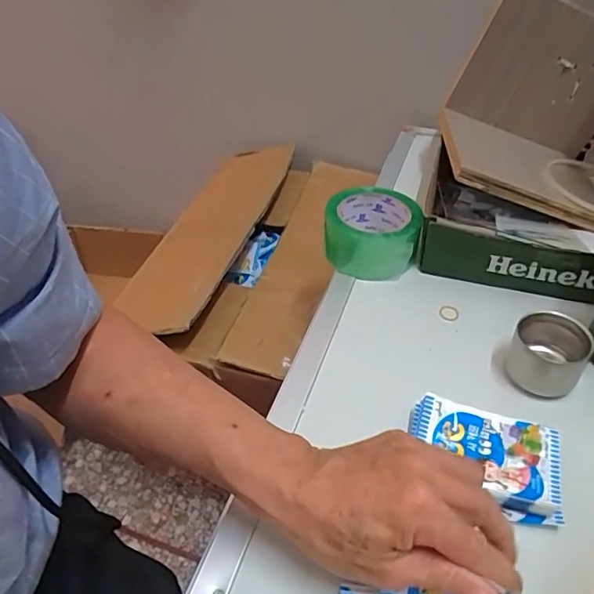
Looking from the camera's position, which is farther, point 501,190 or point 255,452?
point 501,190

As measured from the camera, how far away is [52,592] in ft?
1.140

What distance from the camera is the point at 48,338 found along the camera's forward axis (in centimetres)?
30.4

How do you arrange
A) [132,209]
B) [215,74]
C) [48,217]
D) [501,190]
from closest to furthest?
[48,217] → [501,190] → [215,74] → [132,209]

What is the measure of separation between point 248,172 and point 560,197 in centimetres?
61.9

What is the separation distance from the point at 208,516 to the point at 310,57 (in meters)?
0.899

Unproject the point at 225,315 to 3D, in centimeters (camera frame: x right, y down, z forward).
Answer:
(-10.8, 2.8, 79.5)

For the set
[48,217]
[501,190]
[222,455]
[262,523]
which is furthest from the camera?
[501,190]

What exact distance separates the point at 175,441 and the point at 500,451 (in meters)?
0.245

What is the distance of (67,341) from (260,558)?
19.5 cm

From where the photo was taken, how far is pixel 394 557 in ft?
0.970

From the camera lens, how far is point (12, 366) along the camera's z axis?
297 millimetres

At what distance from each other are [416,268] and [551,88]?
0.294 meters

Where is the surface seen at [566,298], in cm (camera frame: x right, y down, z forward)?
(27.8, 0.1, 54.5)

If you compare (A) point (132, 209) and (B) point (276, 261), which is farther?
(A) point (132, 209)

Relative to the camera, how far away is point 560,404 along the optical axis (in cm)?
47.2

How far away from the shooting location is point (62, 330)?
313 mm

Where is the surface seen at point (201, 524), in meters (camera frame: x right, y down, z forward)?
(-0.193, 0.461, 1.071)

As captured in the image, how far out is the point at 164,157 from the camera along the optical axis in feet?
3.682

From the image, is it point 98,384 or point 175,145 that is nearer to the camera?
point 98,384

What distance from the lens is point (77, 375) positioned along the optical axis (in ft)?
1.163

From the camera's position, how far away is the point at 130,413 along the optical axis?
1.146 feet

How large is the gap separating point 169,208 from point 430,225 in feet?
2.540
